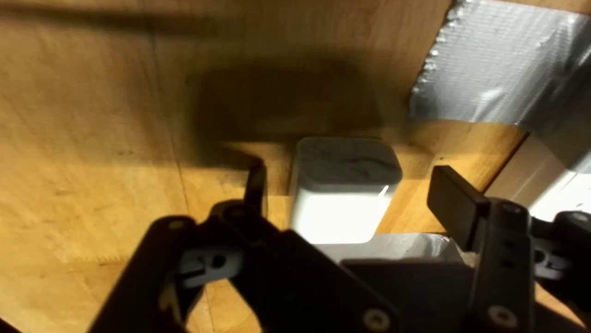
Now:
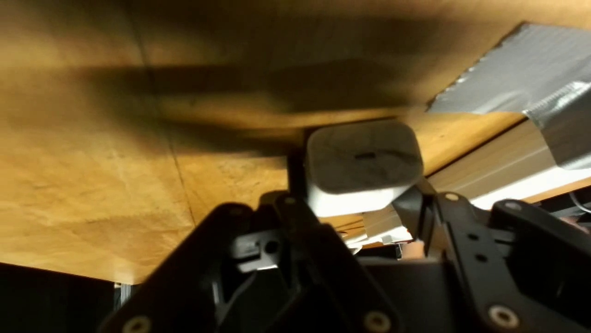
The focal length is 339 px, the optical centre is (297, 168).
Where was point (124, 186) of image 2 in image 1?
[133, 203]
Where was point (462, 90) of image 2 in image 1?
[436, 83]
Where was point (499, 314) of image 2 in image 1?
on the gripper
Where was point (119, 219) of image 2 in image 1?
hidden
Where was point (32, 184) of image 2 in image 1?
[55, 186]
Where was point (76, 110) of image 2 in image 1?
[95, 81]
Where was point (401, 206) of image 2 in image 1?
moved
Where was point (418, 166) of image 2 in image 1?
moved
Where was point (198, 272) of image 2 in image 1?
on the gripper
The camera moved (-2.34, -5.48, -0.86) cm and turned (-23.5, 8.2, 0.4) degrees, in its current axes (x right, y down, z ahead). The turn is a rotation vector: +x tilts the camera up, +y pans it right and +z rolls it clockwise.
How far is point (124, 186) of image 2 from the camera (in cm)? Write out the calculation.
Same point in image 1: (133, 203)
Lens distortion: small
Without the rotation = (133, 203) rotated by (23.5, -8.2, -0.4) degrees = (58, 58)
Parallax in y = 58 - 186 = -128 px
Pixels from centre = 58 - 168 = -110 px
Depth = (focal length × move down - pixels from centre × move ahead) / parallax = (339 × (-5.48) - (-110) × (-0.86)) / (-128) = (-1857.72 - 94.6) / (-128) = -1952.32 / (-128) = 15.3 cm
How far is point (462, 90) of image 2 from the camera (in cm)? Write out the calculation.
Same point in image 1: (436, 83)
Lens distortion: small
Without the rotation = (436, 83) rotated by (23.5, -8.2, -0.4) degrees = (404, -84)
Parallax in y = -84 - 90 = -174 px
Pixels from centre = -84 - 168 = -252 px
Depth = (focal length × move down - pixels from centre × move ahead) / parallax = (339 × (-5.48) - (-252) × (-0.86)) / (-174) = (-1857.72 - 216.72) / (-174) = -2074.44 / (-174) = 11.9 cm
